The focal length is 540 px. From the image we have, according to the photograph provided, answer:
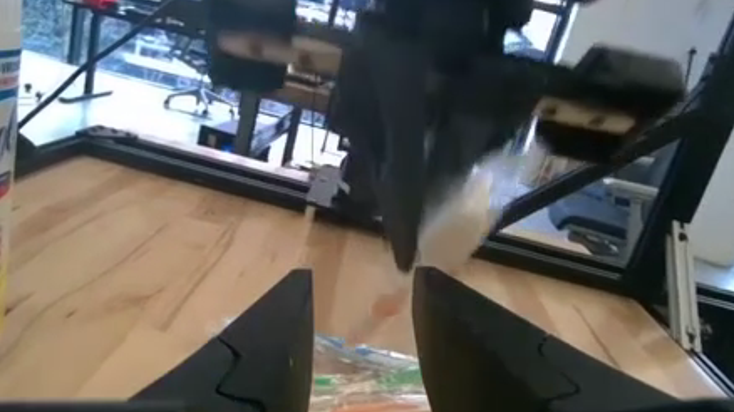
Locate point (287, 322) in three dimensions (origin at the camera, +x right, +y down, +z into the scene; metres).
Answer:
(-0.012, 0.017, 0.079)

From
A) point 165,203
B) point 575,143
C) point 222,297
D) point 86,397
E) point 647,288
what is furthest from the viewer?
point 647,288

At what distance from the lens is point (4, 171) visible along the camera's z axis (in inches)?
10.33

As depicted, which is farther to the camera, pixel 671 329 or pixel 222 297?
pixel 671 329

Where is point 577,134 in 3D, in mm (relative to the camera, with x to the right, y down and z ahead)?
(92, -32, 247)

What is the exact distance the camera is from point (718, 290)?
0.739 m

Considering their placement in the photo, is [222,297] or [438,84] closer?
[438,84]

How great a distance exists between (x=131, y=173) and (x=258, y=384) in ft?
2.167

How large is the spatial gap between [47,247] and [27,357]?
15.1 centimetres

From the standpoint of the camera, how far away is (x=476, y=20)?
0.207 m

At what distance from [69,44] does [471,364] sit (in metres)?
5.277

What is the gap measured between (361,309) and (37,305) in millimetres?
257

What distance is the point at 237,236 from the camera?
561 millimetres

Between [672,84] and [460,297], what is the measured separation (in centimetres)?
16.7

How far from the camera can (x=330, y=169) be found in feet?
2.349

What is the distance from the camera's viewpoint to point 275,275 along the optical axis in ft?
1.644

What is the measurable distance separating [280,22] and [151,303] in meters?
0.279

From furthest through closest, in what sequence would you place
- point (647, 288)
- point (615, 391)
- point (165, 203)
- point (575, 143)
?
1. point (647, 288)
2. point (165, 203)
3. point (575, 143)
4. point (615, 391)

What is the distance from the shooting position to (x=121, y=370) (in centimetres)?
32.2

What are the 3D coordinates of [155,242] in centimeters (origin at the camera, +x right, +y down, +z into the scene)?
(-20.1, 3.4, 49.8)

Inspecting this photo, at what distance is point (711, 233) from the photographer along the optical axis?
398.3cm

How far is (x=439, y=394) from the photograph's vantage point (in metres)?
0.091

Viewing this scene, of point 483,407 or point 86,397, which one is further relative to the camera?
point 86,397
